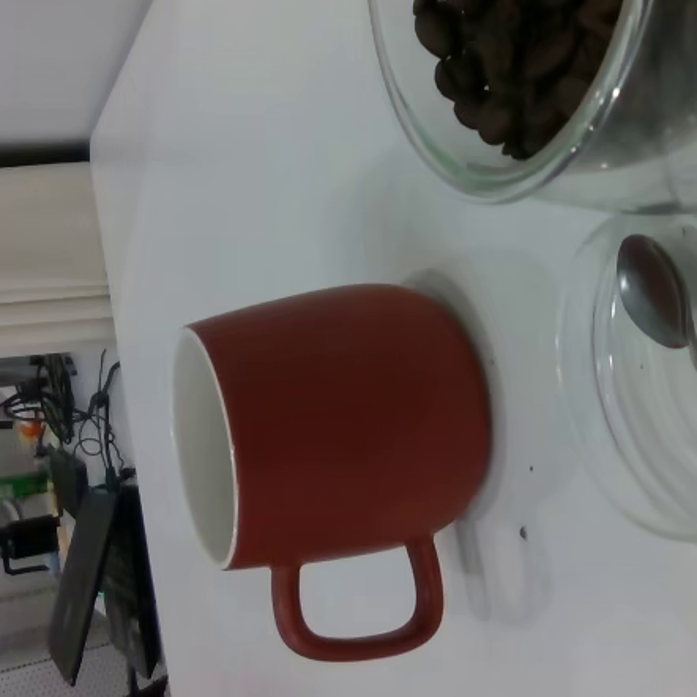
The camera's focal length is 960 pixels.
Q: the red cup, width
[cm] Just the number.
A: 10.6
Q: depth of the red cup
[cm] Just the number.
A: 28.4
